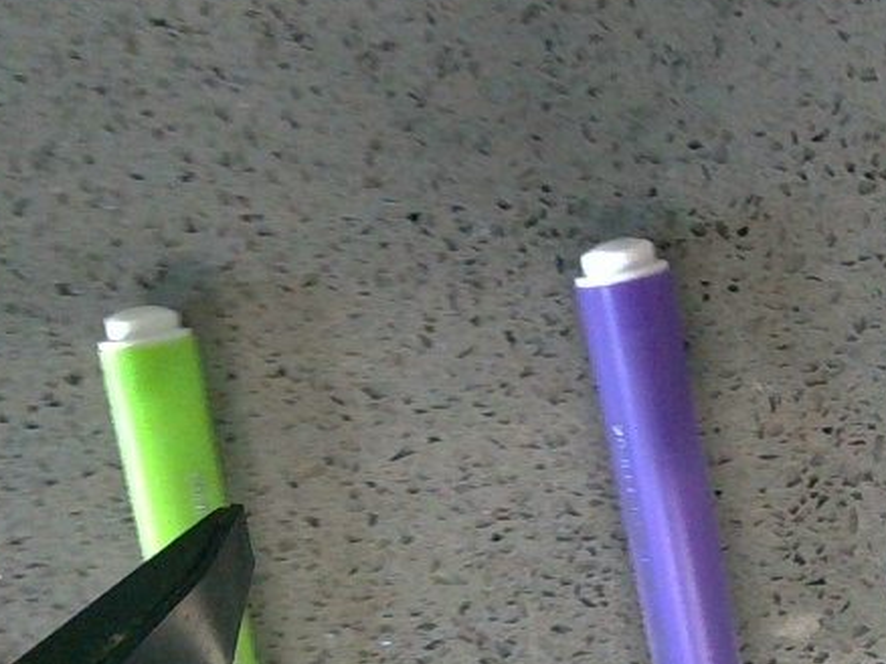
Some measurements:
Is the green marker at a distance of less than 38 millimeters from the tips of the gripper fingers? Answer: no
